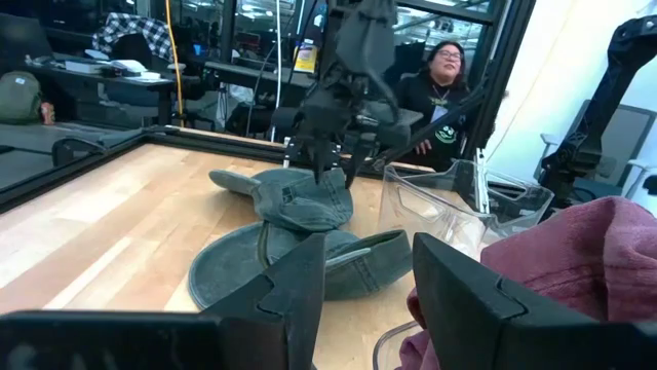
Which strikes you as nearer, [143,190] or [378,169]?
[143,190]

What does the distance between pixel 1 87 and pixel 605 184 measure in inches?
246.25

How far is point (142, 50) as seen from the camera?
3.51m

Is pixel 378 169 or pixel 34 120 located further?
pixel 34 120

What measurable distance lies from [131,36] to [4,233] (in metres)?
3.95

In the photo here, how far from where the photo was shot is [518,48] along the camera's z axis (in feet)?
2.34

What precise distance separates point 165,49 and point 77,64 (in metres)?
1.56

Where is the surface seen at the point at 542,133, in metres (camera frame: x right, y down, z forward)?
(2.197, -0.583, 3.425)

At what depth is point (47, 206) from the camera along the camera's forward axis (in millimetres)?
440

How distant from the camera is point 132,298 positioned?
12.57 inches

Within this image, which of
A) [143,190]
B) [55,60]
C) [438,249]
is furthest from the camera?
[55,60]

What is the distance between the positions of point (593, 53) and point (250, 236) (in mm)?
4041

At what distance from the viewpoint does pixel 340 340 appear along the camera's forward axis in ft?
1.04

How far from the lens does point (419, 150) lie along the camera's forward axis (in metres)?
0.93

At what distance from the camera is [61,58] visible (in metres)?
2.26

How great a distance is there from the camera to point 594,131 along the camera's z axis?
783mm

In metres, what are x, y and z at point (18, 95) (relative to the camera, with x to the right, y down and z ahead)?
(-3.501, -1.054, 3.687)
